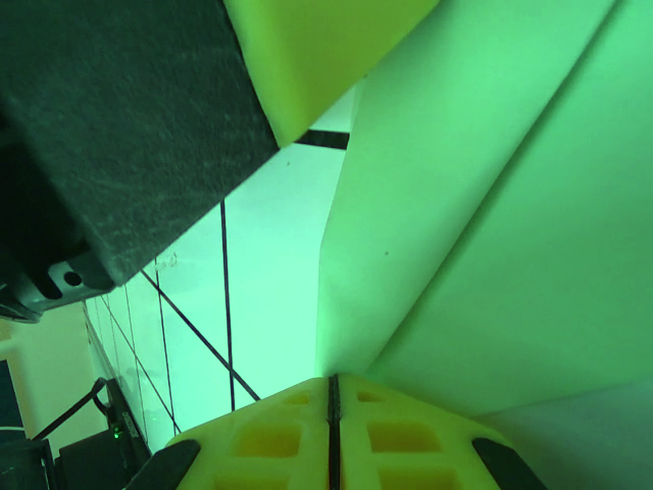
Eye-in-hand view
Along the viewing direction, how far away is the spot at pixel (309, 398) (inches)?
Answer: 3.1
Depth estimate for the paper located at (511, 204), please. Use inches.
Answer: 2.5
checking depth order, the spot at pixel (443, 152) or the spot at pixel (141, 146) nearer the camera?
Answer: spot at pixel (141, 146)
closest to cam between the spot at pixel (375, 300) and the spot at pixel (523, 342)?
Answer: spot at pixel (523, 342)
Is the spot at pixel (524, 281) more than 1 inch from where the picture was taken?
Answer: yep
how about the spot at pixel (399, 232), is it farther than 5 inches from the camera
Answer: nope
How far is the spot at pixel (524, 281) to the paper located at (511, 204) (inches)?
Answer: 0.5
